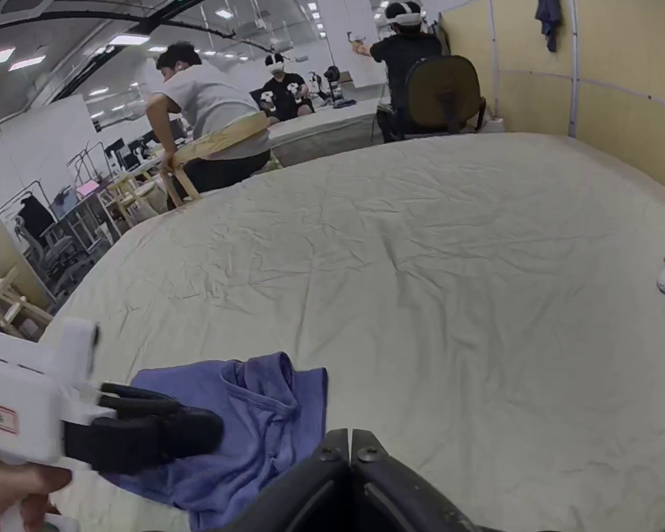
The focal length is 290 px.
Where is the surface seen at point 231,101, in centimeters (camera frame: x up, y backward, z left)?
(74.1, -113.1, 45.2)

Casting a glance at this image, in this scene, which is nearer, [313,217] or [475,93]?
[313,217]

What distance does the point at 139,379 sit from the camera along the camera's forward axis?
0.346 metres

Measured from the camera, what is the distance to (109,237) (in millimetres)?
3124

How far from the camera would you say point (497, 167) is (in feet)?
2.122

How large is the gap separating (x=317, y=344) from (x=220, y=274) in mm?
296

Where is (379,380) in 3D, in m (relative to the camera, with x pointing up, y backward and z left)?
(-0.116, -0.279, -0.048)

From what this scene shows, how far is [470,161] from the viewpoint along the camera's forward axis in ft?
2.315

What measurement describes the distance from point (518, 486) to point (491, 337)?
0.161 metres

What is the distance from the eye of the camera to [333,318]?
1.210 ft

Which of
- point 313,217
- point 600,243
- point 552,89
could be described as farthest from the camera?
point 552,89

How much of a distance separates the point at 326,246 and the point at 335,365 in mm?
249

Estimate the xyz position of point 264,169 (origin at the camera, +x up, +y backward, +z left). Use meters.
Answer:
(0.504, -1.454, 0.353)

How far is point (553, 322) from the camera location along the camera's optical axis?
10.49 inches

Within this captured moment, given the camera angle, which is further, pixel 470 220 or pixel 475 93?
pixel 475 93

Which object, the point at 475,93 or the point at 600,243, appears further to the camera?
the point at 475,93

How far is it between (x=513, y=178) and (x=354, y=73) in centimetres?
603.8

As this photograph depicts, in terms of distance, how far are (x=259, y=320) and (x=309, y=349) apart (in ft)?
0.346

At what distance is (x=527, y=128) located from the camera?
1.580 meters

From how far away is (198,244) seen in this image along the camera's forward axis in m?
0.702

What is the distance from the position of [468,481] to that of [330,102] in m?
6.514

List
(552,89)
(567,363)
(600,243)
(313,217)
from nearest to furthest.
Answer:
(567,363) → (600,243) → (313,217) → (552,89)

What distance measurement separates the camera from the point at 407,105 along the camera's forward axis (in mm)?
1273
